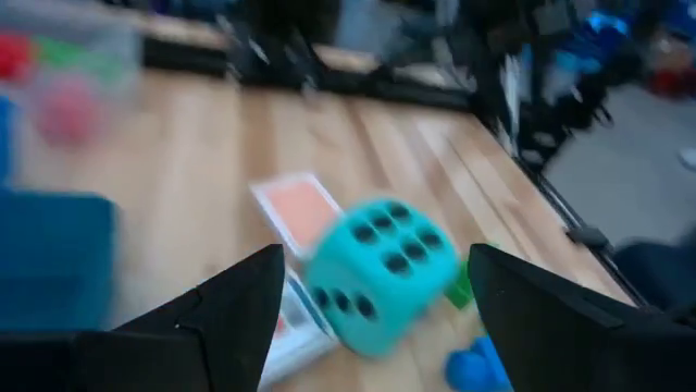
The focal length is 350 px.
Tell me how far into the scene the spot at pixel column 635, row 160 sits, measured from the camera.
2672 millimetres

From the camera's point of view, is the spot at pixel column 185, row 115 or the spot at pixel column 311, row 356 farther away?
The spot at pixel column 185, row 115

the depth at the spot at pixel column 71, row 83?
297 millimetres

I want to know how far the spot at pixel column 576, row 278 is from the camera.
376 millimetres

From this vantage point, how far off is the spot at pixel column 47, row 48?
347 millimetres

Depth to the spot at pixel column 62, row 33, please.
380 millimetres

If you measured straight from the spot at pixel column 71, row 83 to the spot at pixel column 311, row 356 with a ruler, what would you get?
300 millimetres

